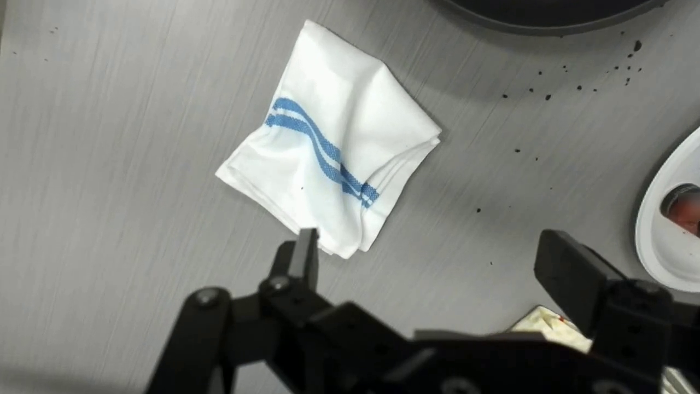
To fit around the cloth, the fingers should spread 0.14 m.
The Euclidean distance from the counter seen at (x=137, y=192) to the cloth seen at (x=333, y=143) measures 0.19 m.
